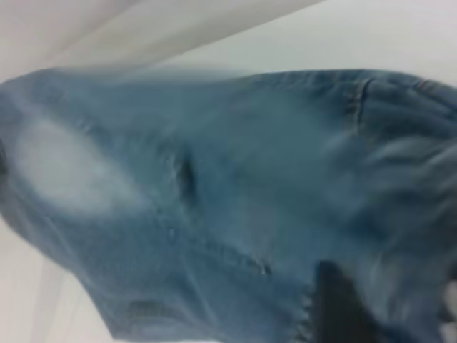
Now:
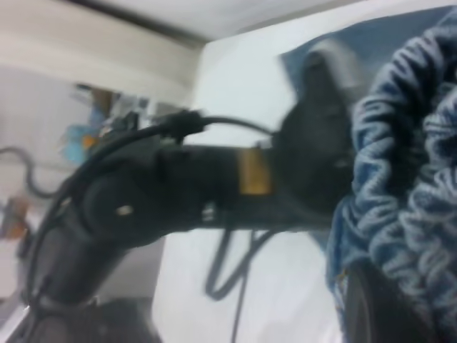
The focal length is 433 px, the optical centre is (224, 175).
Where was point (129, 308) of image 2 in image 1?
out of view
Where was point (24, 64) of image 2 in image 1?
out of view
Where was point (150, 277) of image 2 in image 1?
out of view
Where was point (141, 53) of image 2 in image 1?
out of view
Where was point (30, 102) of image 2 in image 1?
out of view
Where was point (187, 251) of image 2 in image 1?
out of view
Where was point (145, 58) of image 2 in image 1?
out of view
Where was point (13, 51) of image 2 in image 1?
out of view
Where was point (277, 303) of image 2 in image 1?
out of view
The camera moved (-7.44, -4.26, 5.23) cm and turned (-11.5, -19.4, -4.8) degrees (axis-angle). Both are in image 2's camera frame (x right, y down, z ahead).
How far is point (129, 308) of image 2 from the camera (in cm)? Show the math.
In image 1: out of view, so can't triangulate
Depth by eye ≈ 254.4 cm
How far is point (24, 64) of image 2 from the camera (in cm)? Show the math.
In image 1: out of view, so can't triangulate
Depth by eye ≈ 81.6 cm
